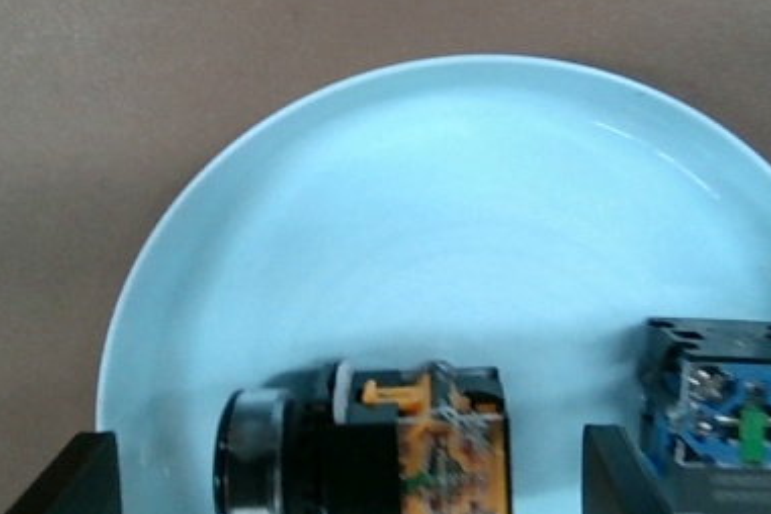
If the orange switch at (369, 458) were shoved straight toward the blue-and-green switch at (735, 421), which way would it slide in the camera's view, left or right?

Right.

Starting at the orange switch at (369, 458) and applying the offset to the blue-and-green switch at (735, 421) twice, on which side of the blue-and-green switch at (735, 421) do you land, left or right?

Right.

